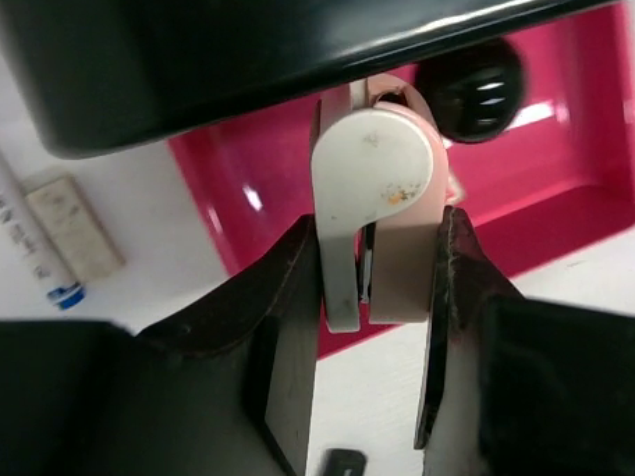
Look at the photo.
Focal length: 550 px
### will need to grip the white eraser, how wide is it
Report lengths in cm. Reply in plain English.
The white eraser: about 2.4 cm.

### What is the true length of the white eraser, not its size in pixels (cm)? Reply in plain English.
Maybe 5.3 cm.

